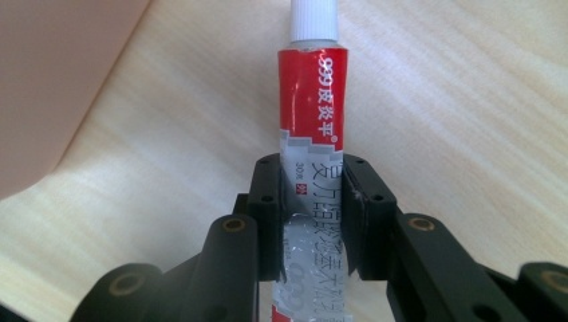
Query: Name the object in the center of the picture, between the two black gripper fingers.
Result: It is a red and white squeeze tube with Chinese writing on it.
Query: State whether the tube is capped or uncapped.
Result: The tube is capped.
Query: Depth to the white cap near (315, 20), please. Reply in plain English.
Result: Along the camera's viewing axis, the white cap near (315, 20) is 80 mm out.
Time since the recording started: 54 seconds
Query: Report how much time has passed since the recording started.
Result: 54 seconds have passed since the recording started.
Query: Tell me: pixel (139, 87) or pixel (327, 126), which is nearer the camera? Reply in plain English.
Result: Out of pixel (139, 87) and pixel (327, 126), closest to the camera is pixel (327, 126).
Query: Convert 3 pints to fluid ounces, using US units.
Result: 3 US pints equal 48 US fluid ounces.
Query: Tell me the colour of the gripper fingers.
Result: The gripper fingers are black.
